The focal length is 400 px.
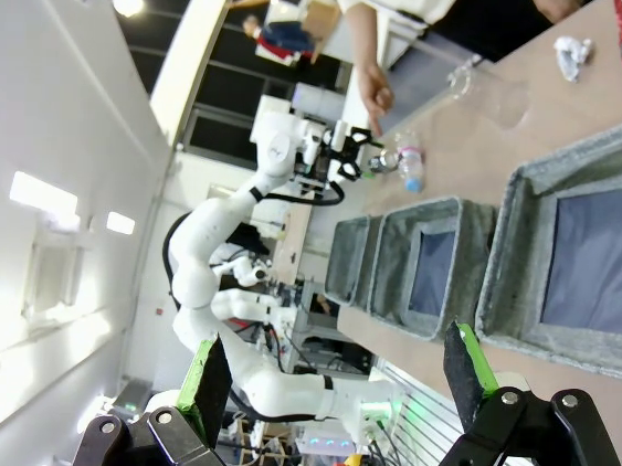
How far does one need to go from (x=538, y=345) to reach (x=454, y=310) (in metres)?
0.143

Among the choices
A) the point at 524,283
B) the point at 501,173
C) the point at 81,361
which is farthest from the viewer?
the point at 81,361

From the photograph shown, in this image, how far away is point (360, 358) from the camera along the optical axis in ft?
8.903

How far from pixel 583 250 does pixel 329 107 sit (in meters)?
4.753

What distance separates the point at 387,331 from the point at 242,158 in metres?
5.232

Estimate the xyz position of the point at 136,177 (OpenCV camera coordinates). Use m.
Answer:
(-2.064, -0.659, 4.456)

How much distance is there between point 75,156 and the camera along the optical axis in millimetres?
2767

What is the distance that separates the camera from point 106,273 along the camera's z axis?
3.989 metres

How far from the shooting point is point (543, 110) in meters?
0.508

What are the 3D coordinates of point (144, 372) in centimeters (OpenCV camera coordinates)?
(-239.8, 199.1, 522.8)

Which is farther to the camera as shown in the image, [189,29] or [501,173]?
[189,29]

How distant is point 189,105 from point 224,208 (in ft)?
17.082

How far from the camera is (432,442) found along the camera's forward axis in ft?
2.617

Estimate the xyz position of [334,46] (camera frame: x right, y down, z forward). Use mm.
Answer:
(220, -1833, 3695)

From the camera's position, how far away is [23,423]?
2270 millimetres

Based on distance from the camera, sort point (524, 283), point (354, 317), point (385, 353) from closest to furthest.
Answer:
point (524, 283), point (385, 353), point (354, 317)

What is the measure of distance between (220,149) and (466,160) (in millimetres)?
5418

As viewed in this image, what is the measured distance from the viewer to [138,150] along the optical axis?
4.296 meters

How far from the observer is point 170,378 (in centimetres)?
529.2

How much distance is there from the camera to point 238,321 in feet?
8.235

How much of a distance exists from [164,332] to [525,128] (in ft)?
18.224

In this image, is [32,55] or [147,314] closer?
[32,55]

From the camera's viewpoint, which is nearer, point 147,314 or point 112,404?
point 112,404
